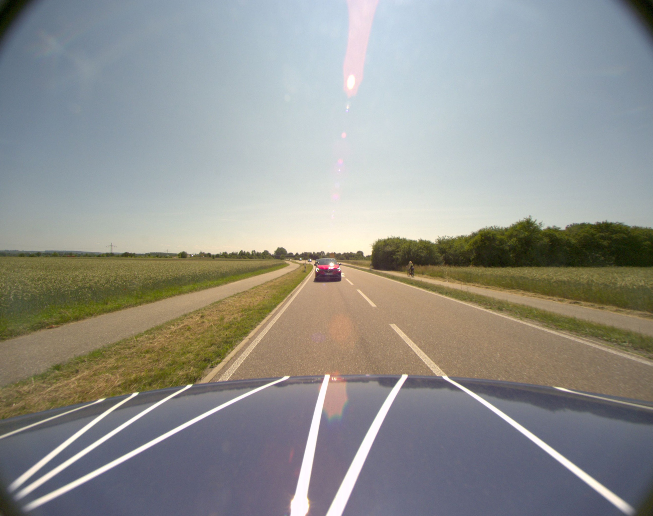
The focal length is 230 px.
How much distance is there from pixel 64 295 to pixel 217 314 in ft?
21.2

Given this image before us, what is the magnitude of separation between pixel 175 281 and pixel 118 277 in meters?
2.61

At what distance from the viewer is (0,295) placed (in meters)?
7.20

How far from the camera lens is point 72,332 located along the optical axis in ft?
20.3

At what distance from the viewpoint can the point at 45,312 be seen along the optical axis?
278 inches

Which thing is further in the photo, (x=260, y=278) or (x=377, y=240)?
(x=377, y=240)

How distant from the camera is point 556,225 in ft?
119

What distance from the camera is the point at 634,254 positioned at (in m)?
31.5

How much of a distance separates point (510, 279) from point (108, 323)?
2020cm

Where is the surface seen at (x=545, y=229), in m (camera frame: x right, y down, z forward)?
(36.07, -5.18, 38.04)

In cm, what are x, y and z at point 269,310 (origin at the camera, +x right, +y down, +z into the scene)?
(-189, 163, 747)

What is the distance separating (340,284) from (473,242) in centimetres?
3226

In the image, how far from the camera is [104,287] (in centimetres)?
880

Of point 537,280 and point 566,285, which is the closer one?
point 566,285

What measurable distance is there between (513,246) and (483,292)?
26465mm

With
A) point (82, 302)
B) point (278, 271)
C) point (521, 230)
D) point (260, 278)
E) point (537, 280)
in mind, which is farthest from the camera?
point (521, 230)

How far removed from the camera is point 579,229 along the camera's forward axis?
35834mm

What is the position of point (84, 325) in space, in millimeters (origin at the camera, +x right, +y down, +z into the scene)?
(-7265, 1930, 6846)

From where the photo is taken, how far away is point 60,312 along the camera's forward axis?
7307mm

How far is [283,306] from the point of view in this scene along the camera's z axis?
826 cm

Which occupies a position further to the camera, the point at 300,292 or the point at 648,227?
the point at 648,227

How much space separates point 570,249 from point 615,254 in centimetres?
671

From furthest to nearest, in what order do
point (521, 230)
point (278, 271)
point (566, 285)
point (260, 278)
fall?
point (521, 230), point (278, 271), point (260, 278), point (566, 285)
